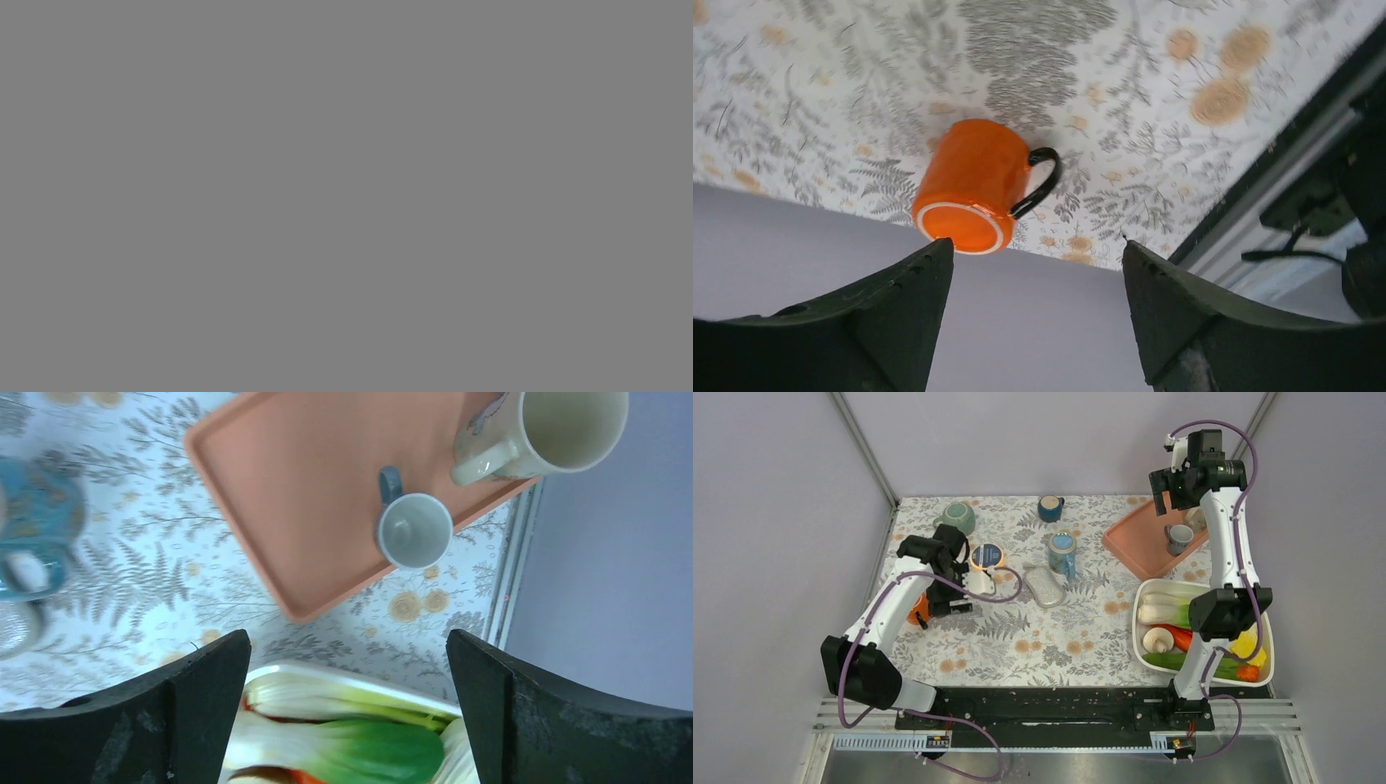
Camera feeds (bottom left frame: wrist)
How far away does the spot at <238, 725> sit from the point where this was shot?
36.5 cm.
Give me the range from the camera to the spot at <327, 422>.
37.4 cm.
Give me the depth of the cream mug @ <539, 428>.
33.7 cm.
Need the farther of the spot at <74, 665> and the spot at <524, 744> from the camera.
The spot at <74, 665>.
